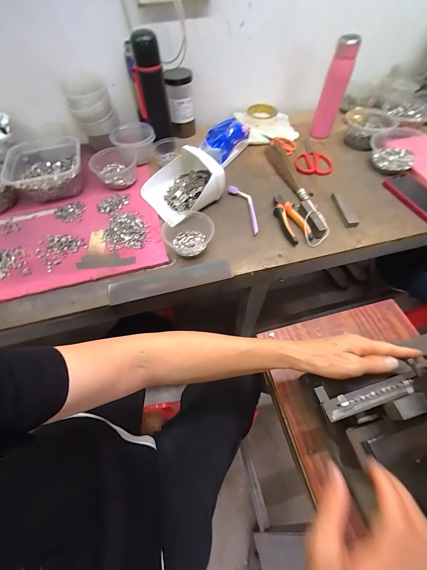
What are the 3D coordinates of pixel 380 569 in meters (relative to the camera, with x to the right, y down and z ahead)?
(0.112, 0.191, 0.157)

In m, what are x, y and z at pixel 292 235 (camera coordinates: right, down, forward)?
(0.176, -0.110, 0.524)

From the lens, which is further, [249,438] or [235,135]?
[249,438]

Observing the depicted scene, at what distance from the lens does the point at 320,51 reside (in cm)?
89.8

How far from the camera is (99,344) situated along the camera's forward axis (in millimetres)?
297

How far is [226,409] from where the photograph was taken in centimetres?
42.3

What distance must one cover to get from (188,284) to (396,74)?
105.0 centimetres

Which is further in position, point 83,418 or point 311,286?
point 311,286

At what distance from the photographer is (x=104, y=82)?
0.66m

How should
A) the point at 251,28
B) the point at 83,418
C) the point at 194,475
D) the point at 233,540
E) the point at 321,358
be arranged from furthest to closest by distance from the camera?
1. the point at 233,540
2. the point at 251,28
3. the point at 83,418
4. the point at 194,475
5. the point at 321,358

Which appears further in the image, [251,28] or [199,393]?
[251,28]

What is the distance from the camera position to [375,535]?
16.7 cm

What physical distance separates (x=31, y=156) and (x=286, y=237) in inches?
27.23

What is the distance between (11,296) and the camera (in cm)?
46.1

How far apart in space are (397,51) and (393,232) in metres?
1.09

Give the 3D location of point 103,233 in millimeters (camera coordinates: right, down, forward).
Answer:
(-249, -117, 530)

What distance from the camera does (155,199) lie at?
0.57 m

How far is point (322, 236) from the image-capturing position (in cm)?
52.0

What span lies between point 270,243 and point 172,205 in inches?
10.10

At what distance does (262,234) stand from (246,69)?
0.65 meters

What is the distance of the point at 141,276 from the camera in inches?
19.14

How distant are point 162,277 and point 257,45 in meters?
0.82

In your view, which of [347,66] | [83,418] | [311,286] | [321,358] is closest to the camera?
[321,358]
